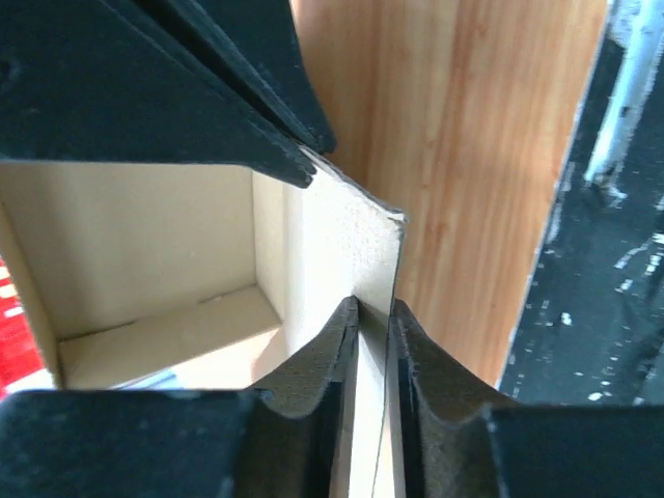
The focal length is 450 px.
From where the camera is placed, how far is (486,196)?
21.8cm

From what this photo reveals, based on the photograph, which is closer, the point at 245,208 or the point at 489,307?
the point at 489,307

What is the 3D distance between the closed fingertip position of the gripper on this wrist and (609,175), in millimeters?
108

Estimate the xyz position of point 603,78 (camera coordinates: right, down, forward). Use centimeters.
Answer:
(10.2, -6.5, 15.9)

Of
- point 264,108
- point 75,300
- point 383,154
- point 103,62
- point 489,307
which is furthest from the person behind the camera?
point 75,300

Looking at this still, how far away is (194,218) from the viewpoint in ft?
1.07

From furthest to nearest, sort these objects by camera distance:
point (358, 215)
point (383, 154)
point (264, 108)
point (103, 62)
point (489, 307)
point (383, 154)
point (489, 307)
point (358, 215)
point (264, 108)
point (103, 62)

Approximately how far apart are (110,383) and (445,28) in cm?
29.6

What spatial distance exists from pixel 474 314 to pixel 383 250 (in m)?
0.15

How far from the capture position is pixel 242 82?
0.08 m

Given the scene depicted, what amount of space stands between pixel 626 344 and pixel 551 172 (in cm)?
8.0

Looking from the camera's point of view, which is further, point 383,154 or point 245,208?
point 245,208

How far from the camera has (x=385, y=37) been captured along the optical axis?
9.53 inches

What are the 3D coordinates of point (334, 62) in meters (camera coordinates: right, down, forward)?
(0.002, -0.116, 0.282)

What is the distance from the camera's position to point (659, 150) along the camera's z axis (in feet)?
0.49

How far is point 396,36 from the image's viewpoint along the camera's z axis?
0.24 m

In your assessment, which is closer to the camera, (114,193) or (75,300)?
(114,193)

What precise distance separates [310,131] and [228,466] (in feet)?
0.25

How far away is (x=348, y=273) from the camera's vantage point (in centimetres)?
14.9

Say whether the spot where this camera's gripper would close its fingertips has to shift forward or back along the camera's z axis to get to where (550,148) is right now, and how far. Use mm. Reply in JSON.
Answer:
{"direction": "forward", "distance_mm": 36}

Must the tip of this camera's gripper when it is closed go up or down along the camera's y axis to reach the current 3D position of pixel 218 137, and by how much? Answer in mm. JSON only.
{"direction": "up", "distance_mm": 38}

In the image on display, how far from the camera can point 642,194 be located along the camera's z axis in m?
0.16

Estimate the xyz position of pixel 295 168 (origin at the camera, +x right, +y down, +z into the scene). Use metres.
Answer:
(-0.008, -0.018, 0.099)

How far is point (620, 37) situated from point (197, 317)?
0.32 metres

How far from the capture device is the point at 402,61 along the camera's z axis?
238mm

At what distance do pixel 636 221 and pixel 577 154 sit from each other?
36 millimetres

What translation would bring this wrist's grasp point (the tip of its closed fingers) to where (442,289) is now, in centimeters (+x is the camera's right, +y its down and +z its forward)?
(5.2, 0.6, 11.3)
